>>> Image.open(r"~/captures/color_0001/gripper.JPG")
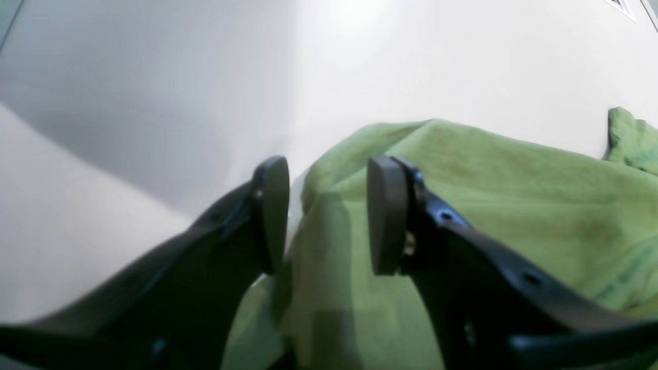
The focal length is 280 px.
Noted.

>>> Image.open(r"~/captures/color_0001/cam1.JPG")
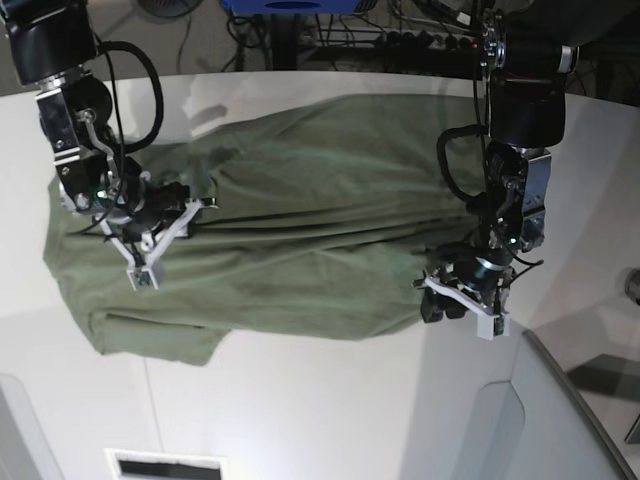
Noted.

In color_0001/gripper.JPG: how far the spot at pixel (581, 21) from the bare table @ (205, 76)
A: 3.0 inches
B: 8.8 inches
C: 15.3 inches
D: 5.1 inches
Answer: C
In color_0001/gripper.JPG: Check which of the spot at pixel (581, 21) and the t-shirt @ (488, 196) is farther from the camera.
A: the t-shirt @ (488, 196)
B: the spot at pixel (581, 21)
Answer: B
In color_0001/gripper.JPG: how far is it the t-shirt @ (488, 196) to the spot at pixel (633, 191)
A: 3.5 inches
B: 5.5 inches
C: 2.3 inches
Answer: B
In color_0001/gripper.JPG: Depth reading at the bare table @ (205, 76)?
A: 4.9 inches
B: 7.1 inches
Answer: B
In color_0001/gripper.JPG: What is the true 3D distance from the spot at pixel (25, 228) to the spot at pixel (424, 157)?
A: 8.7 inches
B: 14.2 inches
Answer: A
